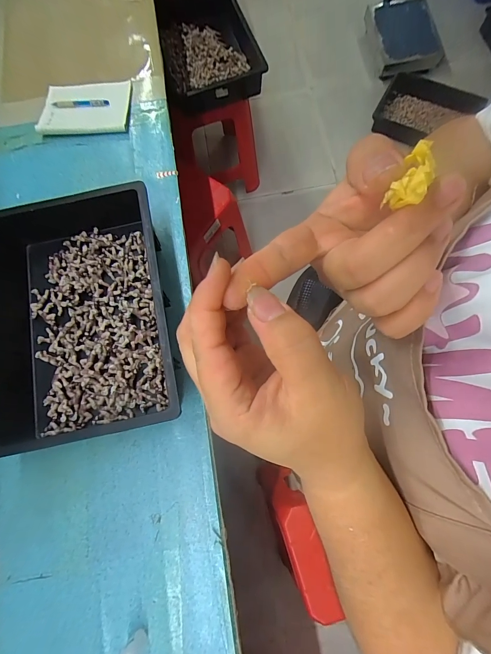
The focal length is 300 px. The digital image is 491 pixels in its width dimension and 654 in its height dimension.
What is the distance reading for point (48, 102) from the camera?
0.77 meters

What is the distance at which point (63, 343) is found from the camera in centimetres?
56.4

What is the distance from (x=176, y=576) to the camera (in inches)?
18.68

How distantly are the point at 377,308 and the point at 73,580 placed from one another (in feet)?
2.10

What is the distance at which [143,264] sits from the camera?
61.9 centimetres

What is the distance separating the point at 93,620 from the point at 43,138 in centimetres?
98.1

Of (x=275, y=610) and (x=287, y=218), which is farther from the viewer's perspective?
(x=287, y=218)

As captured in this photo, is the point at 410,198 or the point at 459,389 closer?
the point at 410,198

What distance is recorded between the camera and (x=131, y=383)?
54.8 centimetres

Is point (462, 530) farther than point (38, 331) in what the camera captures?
No

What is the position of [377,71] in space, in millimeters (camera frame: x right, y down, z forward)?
(705, -1363, 1732)

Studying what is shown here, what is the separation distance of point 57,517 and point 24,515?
2.30 inches

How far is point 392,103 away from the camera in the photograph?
1.60m

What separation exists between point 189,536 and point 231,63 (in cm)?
144.6

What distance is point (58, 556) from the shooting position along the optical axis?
48.2 centimetres

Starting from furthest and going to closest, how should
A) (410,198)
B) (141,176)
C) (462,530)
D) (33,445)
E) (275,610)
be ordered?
(275,610)
(141,176)
(33,445)
(462,530)
(410,198)

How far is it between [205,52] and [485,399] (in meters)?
1.47

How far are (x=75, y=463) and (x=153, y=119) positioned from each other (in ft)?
2.56

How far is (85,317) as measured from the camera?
582 mm

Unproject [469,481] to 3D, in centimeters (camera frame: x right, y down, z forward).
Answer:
(10.7, 7.4, 14.4)

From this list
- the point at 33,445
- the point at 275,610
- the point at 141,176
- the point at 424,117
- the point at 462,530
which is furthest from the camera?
the point at 424,117

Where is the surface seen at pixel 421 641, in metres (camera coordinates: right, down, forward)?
(0.100, 0.179, 0.165)

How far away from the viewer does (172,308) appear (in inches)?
23.43
